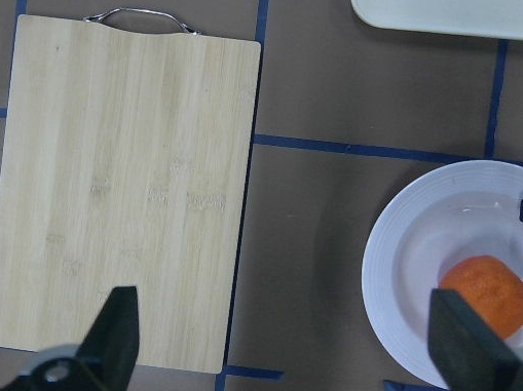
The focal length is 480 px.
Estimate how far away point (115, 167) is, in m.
0.472
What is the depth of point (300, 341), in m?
0.486
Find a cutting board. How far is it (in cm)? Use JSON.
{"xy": [128, 131], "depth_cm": 47.1}
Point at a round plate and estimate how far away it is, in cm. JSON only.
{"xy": [457, 211], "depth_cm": 46.7}
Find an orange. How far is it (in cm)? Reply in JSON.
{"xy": [498, 296], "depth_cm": 43.1}
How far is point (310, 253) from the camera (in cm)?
48.3
